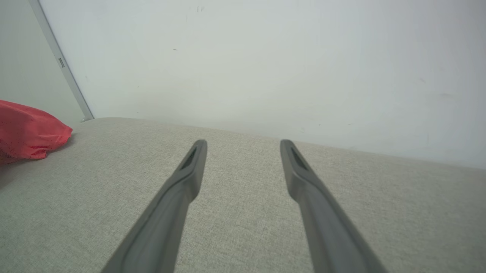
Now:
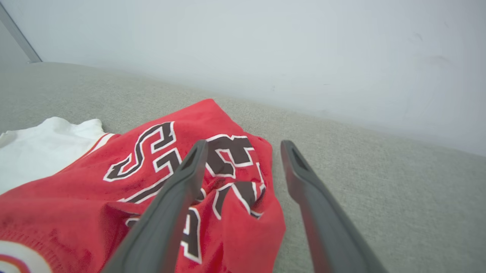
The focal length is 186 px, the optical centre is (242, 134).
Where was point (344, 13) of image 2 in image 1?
[364, 67]
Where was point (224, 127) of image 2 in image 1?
hidden
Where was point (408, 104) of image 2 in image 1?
[437, 135]
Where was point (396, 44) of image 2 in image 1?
[412, 86]
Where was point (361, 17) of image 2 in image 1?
[378, 69]
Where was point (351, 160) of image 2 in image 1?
[398, 179]
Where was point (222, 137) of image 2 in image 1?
hidden
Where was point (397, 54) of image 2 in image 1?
[415, 93]
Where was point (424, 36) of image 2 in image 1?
[435, 77]
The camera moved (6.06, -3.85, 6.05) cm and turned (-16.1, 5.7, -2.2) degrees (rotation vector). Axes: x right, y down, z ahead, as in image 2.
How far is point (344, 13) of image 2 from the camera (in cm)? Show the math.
In image 1: (364, 67)
Lens distortion: small
Corrected for the turn = (364, 67) rotated by (16.1, -5.7, 2.2) degrees = (358, 12)
Shift in x = 358 - 344 = 14 px
Pixels from centre = 358 - 242 = 116 px
Depth = (focal length × move right - pixels from centre × move ahead) / shift = (186 × 6.06 - 116 × 6.05) / 14 = (1127.16 - 701.8) / 14 = 425.36 / 14 = 30.4 cm
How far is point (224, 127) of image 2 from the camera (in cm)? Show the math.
In image 1: hidden, so can't triangulate
Depth by eye ≈ 18.2 cm
